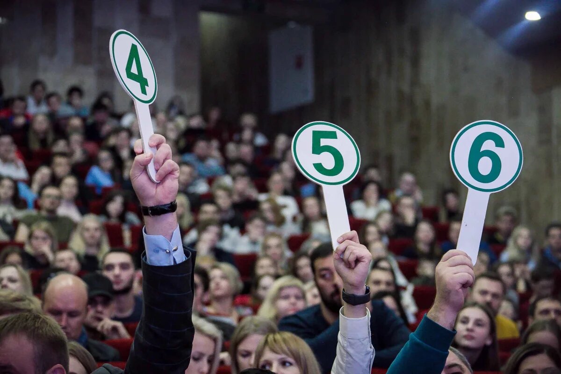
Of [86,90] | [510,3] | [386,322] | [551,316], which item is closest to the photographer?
[386,322]

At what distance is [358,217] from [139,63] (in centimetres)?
435

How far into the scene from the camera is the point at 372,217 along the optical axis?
5.59m

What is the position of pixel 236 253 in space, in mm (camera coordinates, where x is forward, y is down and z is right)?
(4578, 382, -253)

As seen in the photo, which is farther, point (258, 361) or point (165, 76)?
point (165, 76)

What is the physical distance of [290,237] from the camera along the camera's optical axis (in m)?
4.82

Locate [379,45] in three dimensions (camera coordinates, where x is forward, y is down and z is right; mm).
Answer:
(7969, -1412, 987)

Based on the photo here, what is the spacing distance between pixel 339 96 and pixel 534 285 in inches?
184

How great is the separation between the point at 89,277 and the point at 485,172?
5.77 ft

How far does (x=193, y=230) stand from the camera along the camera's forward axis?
456cm

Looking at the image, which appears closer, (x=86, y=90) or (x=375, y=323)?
(x=375, y=323)

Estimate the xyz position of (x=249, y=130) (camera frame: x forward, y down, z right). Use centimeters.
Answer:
(732, -52, -28)

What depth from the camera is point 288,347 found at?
184 centimetres

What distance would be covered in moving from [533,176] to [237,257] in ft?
9.84

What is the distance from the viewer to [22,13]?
7699 millimetres

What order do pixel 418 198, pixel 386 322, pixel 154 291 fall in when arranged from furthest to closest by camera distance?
1. pixel 418 198
2. pixel 386 322
3. pixel 154 291

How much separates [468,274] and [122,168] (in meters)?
4.68

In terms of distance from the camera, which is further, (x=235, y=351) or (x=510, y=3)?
(x=510, y=3)

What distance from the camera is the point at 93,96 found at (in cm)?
802

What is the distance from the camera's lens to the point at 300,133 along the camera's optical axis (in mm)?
1596

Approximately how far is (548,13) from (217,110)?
4.33 metres

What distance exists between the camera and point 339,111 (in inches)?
333

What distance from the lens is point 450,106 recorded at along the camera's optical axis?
7133mm
